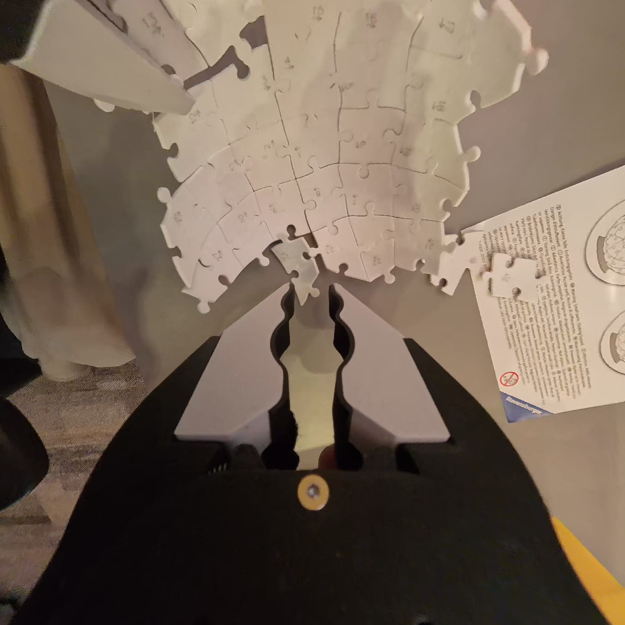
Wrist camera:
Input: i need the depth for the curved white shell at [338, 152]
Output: 0.123 m
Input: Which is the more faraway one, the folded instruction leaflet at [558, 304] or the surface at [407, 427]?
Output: the folded instruction leaflet at [558, 304]
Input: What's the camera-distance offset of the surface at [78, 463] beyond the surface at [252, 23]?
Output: 1.022 m
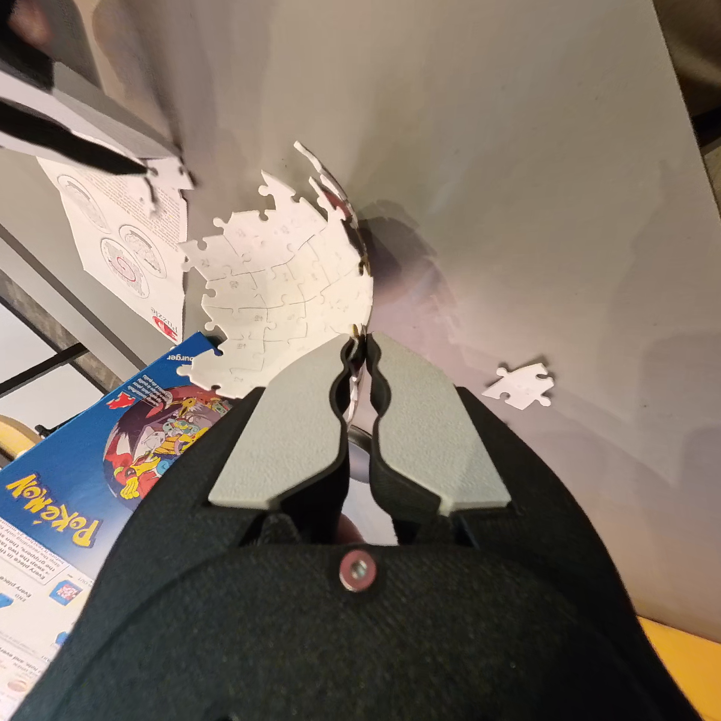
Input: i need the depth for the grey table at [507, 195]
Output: 0.127 m
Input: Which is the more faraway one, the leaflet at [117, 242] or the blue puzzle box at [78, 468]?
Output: the leaflet
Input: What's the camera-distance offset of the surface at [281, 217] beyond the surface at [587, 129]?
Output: 0.068 m
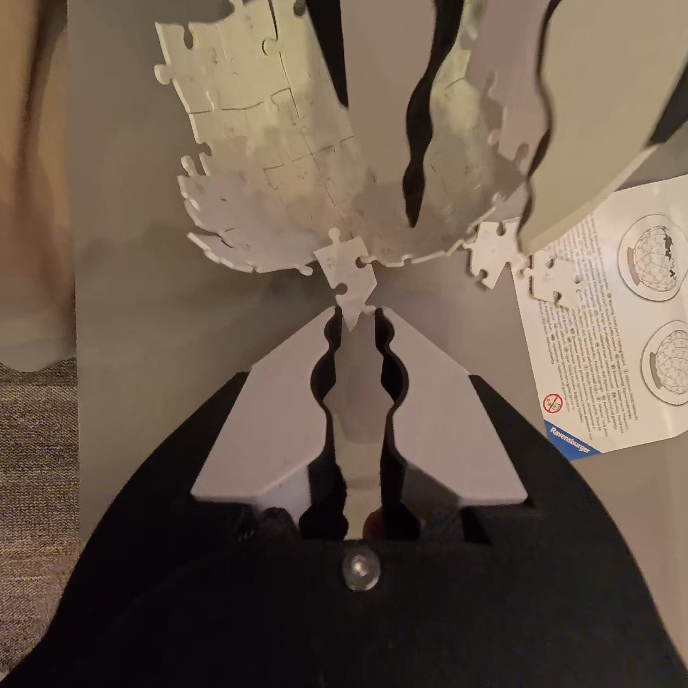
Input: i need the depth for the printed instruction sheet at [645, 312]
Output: 0.185 m
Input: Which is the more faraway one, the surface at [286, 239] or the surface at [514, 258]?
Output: the surface at [514, 258]
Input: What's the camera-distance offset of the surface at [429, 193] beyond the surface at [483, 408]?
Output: 0.063 m
